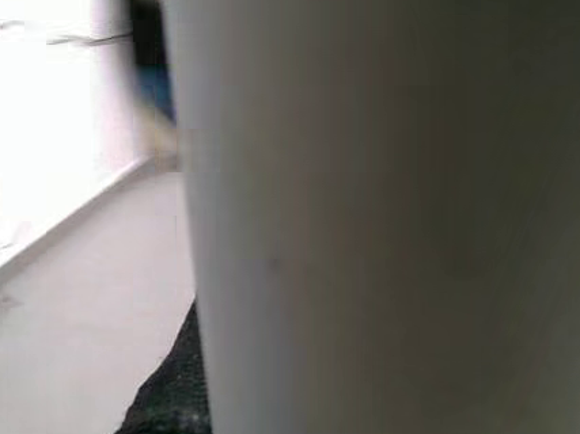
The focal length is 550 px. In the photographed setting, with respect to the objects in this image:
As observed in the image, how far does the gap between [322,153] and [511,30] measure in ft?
0.06

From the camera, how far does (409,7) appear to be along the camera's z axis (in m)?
0.04

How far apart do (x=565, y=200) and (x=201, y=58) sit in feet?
0.11

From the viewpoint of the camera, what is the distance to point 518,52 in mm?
41

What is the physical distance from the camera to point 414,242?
1.85 inches

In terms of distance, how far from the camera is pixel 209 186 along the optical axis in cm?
5.5

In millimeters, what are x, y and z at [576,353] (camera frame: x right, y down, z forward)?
(27, 13, 50)

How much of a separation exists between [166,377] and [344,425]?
0.097 feet

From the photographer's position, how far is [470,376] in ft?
0.17

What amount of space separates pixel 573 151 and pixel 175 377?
56 mm

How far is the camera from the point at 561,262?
46 millimetres

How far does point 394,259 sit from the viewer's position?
4.8cm

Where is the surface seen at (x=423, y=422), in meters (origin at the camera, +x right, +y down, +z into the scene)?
(0.013, 0.020, 0.053)

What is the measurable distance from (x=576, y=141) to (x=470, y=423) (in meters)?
0.03

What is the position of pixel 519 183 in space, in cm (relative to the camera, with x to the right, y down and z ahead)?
(1.9, -0.3, 4.4)

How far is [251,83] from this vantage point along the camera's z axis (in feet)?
0.16

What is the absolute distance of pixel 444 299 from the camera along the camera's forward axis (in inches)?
1.90

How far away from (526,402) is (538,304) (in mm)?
11
